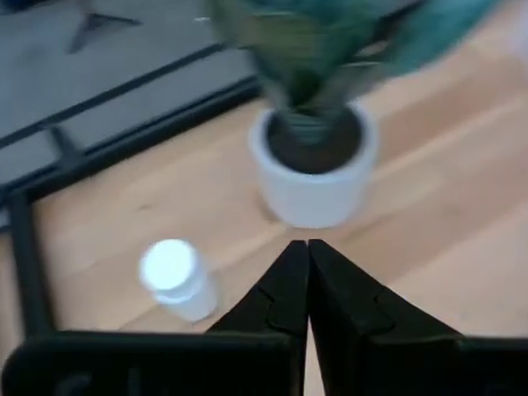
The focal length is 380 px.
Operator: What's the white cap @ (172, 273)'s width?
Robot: Somewhere near 3.7 centimeters.
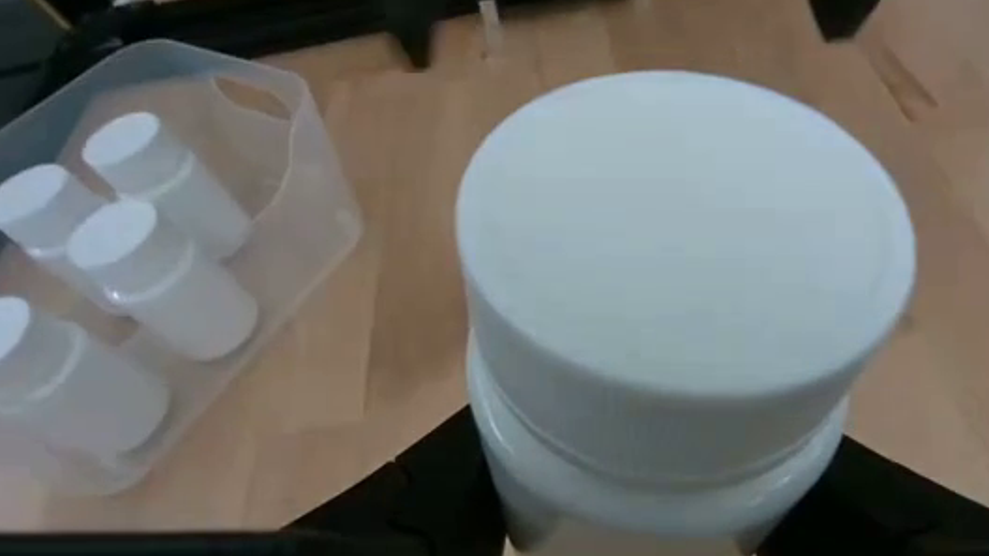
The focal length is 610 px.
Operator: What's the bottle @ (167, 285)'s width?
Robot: Somewhere near 3.7 centimeters.
